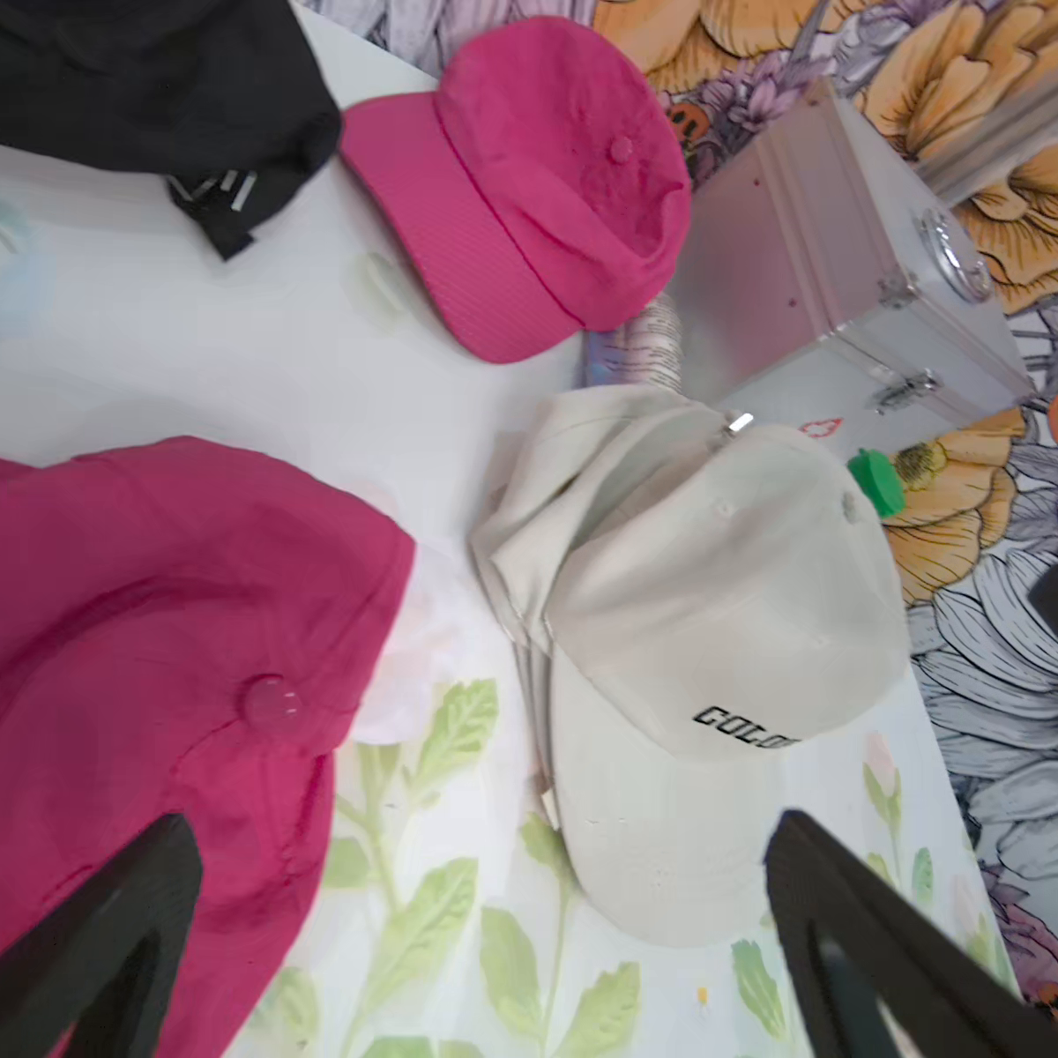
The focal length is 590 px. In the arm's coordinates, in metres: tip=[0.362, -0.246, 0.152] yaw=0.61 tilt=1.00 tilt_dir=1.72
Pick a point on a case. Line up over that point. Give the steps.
Case: pixel (839, 314)
Where the gripper would land: (278, 812)
Error right in the image ≈ 0.273 m
Error up in the image ≈ 0.245 m
Image right, in the arm's axes = (cos(yaw), sin(yaw)) = (cos(0.61), sin(0.61)) = (0.820, 0.573)
Image up, in the arm's axes = (-sin(yaw), cos(yaw)) = (-0.573, 0.820)
Move = error right * image right + error up * image up = 0.273 * (0.820, 0.573) + 0.245 * (-0.573, 0.820) = (0.083, 0.357) m
Goal = tip + move = (0.362, -0.246) + (0.083, 0.357) = (0.445, 0.111) m
Length of the move = sqrt(0.083^2 + 0.357^2) = 0.367 m
Lined up already (within 0.02 m)? 0.367 >= 0.02, so no
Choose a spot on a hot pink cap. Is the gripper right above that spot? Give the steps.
Hot pink cap: pixel (522, 170)
Where the gripper would land: (278, 812)
Error right in the image ≈ 0.101 m
Error up in the image ≈ 0.323 m
Image right, in the arm's axes = (cos(yaw), sin(yaw)) = (cos(0.61), sin(0.61)) = (0.820, 0.573)
Image up, in the arm's axes = (-sin(yaw), cos(yaw)) = (-0.573, 0.820)
Move = error right * image right + error up * image up = 0.101 * (0.820, 0.573) + 0.323 * (-0.573, 0.820) = (-0.102, 0.323) m
Goal = tip + move = (0.362, -0.246) + (-0.102, 0.323) = (0.260, 0.077) m
Length of the move = sqrt((-0.102)^2 + 0.323^2) = 0.339 m
Lined up (within 0.02 m)? 0.339 >= 0.02, so no
